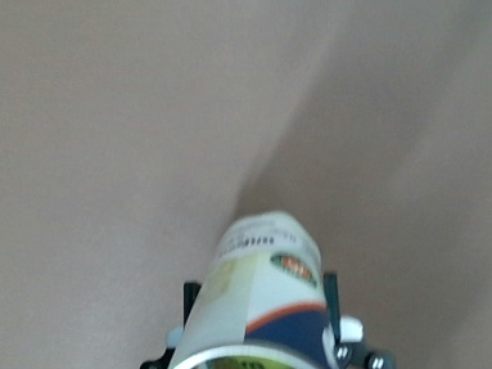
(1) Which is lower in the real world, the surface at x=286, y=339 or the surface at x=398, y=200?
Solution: The surface at x=398, y=200
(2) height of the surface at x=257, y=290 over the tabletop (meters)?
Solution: About 0.16 m
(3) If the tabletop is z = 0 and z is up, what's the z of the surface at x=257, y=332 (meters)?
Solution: About 0.19 m
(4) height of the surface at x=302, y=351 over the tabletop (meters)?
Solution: About 0.20 m
